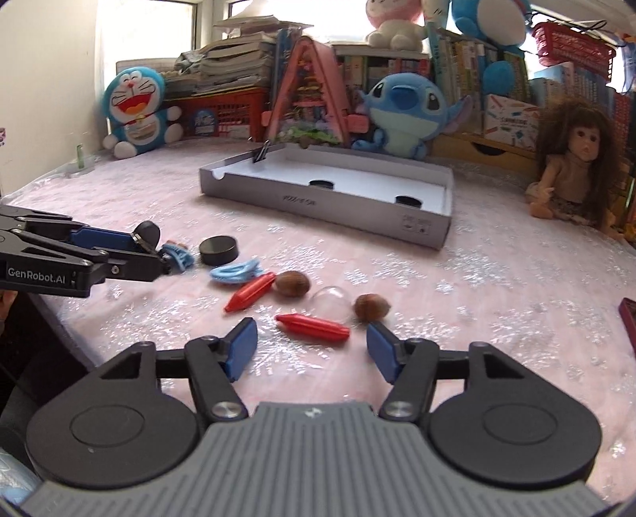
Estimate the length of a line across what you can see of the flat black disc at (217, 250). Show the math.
Physical span ≈ 3.3 cm
Edges: (199, 255), (238, 246)
Span in pixels = √((238 − 199)² + (255 − 246)²) = 40 px
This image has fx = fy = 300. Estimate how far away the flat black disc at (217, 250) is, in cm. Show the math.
Depth = focal length × physical span ÷ span in pixels = 300 × 3.3 ÷ 40 = 24.8 cm
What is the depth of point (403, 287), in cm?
21.7
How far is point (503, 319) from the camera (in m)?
0.183
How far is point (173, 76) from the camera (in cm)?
64.2
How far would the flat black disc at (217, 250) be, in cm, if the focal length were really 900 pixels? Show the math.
Depth = focal length × physical span ÷ span in pixels = 900 × 3.3 ÷ 40 = 74.2 cm
